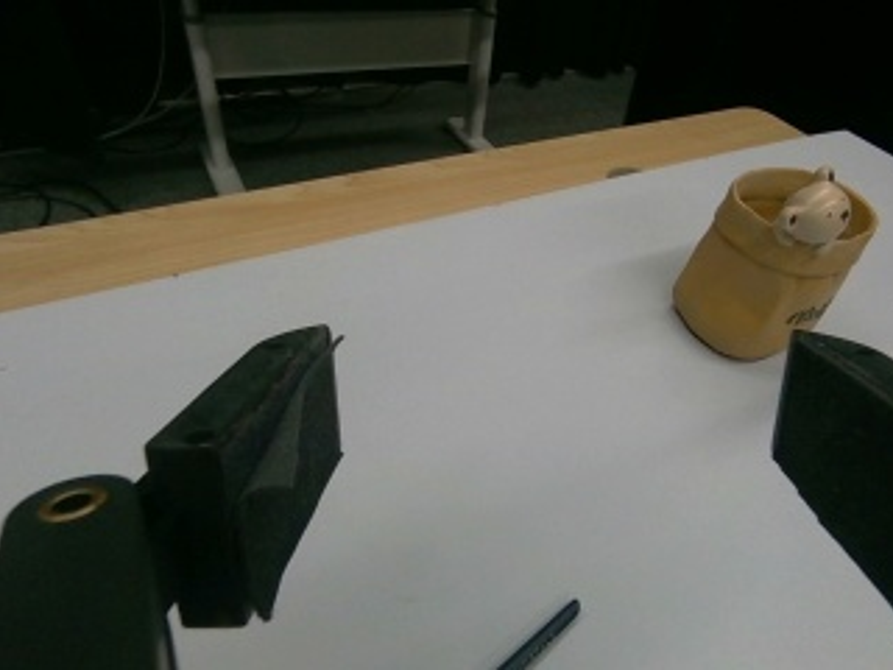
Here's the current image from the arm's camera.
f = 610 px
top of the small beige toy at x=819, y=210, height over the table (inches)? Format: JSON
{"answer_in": 4.1}

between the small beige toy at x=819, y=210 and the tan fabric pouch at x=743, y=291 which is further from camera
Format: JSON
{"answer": "tan fabric pouch"}

